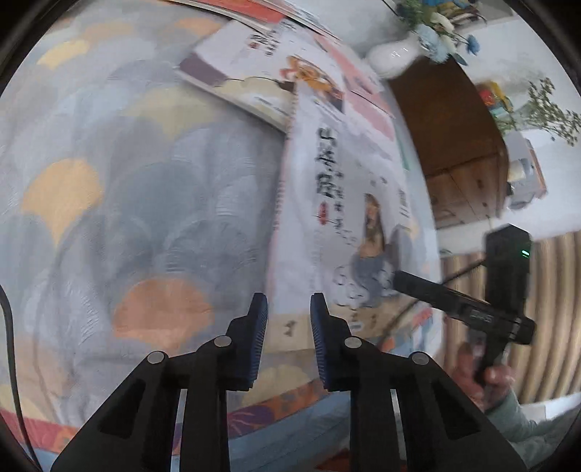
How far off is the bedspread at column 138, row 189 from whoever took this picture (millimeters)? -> 100 mm
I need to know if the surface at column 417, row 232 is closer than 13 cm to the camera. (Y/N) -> N
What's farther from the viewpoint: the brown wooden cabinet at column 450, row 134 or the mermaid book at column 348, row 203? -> The brown wooden cabinet
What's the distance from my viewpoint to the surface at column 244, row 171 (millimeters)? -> 145 mm
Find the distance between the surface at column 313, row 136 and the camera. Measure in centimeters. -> 17.3 cm
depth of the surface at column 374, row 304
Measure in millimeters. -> 201 mm
